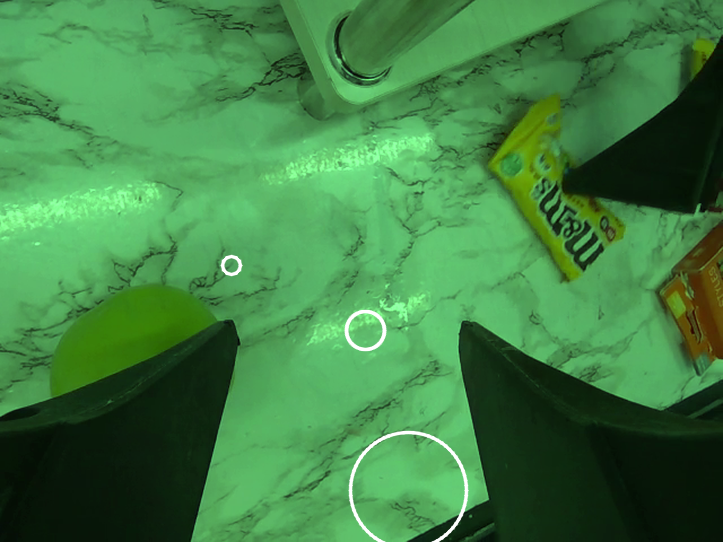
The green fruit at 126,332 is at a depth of 17.1 centimetres.
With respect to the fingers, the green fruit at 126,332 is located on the left.
